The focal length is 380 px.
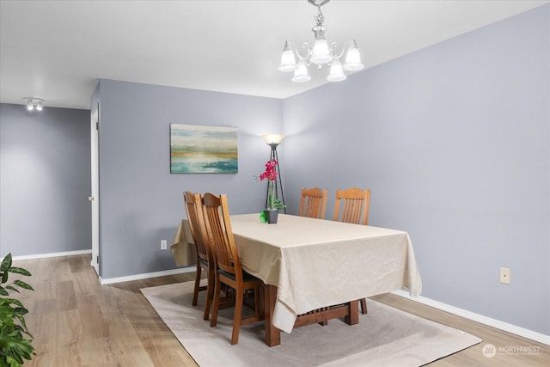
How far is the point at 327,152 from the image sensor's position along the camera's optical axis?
4633 millimetres

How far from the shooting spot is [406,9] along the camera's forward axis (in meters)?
2.64

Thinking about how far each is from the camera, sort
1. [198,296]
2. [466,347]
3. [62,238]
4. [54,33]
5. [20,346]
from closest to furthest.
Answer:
[20,346]
[466,347]
[54,33]
[198,296]
[62,238]

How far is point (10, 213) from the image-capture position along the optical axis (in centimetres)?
552

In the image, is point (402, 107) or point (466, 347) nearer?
point (466, 347)

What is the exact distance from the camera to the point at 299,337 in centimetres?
272

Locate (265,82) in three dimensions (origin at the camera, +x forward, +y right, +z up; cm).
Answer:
(455, -11, 120)

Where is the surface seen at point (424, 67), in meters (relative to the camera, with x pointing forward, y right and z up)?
(3.44, 1.34, 1.04)

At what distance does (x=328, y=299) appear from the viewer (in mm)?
2316

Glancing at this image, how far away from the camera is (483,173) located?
297cm

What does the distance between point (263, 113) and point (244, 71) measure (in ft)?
4.30

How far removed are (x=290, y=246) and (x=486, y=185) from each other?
175 cm

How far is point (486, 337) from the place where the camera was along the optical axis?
2.71 meters

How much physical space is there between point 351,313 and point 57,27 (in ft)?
10.1

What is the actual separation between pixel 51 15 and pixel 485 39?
3.18 meters

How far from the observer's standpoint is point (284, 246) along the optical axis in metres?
2.19

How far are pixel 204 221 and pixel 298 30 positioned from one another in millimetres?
1640

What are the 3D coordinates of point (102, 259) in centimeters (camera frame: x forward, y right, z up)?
(431, -194, -86)

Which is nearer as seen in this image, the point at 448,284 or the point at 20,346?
the point at 20,346

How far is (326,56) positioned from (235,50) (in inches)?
53.0

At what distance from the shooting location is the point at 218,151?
4992mm

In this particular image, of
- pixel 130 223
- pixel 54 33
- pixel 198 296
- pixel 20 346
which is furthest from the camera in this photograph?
pixel 130 223

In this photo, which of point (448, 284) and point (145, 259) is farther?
point (145, 259)
